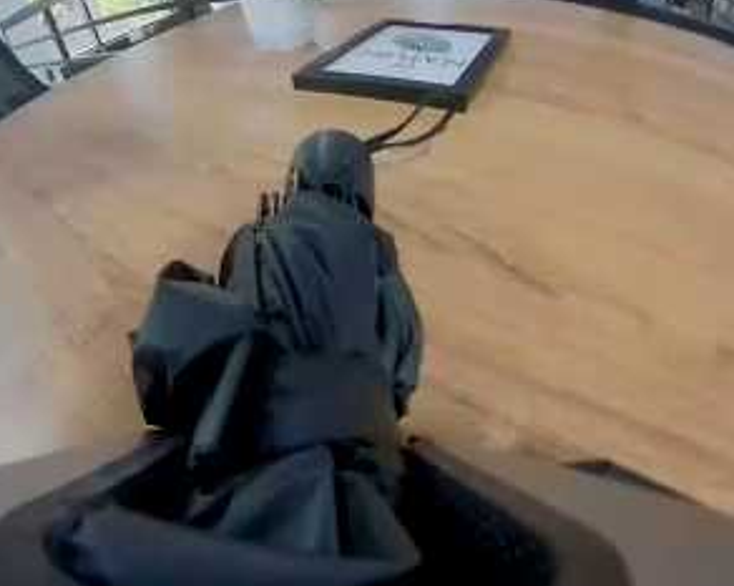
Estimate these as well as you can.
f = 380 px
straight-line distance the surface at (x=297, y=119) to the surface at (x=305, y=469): 246 mm
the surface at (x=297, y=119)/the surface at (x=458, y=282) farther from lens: the surface at (x=297, y=119)
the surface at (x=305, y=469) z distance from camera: 78 mm
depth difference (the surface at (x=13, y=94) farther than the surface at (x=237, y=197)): 587 mm
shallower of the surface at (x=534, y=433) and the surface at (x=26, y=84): the surface at (x=534, y=433)
